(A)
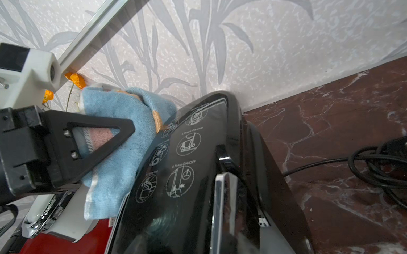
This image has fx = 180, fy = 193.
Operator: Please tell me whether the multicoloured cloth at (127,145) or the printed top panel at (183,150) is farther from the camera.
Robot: multicoloured cloth
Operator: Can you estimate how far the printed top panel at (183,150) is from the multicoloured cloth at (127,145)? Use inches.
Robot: 3.4
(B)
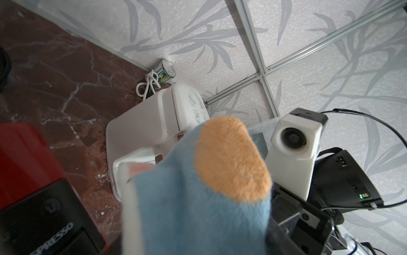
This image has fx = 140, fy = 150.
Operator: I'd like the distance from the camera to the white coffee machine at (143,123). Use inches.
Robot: 11.4
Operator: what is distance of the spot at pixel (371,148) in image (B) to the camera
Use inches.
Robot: 23.5
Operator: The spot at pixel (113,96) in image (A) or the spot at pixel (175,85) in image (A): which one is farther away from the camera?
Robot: spot at pixel (175,85) in image (A)
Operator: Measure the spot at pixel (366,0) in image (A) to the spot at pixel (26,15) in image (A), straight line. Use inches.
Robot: 32.6
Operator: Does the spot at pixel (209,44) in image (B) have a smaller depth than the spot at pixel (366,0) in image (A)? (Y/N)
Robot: N.
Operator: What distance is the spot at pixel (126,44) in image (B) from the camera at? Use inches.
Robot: 18.8
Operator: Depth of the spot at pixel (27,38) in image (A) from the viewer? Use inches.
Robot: 21.6
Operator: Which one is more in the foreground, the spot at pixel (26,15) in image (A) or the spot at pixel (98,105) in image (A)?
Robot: spot at pixel (98,105) in image (A)
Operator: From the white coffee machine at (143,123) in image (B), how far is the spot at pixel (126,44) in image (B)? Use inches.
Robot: 13.5
